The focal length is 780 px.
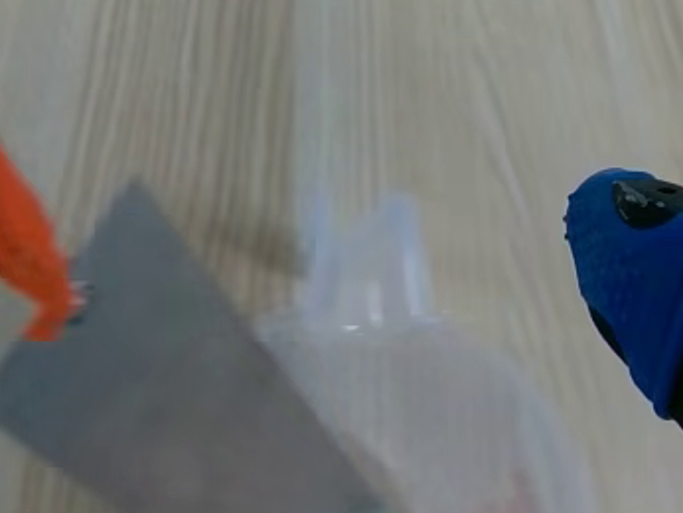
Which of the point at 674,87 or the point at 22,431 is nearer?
the point at 22,431

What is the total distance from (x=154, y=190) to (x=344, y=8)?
0.117 metres

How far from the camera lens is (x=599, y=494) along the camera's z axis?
0.257 meters

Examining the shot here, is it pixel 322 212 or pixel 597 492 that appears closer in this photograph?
pixel 597 492

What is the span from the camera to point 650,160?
0.317 m

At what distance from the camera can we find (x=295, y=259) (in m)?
0.270

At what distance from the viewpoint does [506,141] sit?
308 millimetres

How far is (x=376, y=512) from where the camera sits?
241 millimetres

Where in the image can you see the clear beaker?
[482, 508]

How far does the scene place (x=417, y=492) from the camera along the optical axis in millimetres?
246

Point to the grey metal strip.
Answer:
[202,446]

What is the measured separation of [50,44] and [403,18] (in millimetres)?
145

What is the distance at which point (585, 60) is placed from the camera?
1.093 feet

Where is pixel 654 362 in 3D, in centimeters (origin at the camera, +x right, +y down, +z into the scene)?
(3.7, 1.3, 9.4)

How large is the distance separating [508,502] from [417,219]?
100 mm

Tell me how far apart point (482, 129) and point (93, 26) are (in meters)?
0.159

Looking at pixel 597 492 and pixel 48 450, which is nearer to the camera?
pixel 48 450

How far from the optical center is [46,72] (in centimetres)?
28.3

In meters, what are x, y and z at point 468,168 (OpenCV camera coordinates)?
(0.049, -0.034, 0.299)
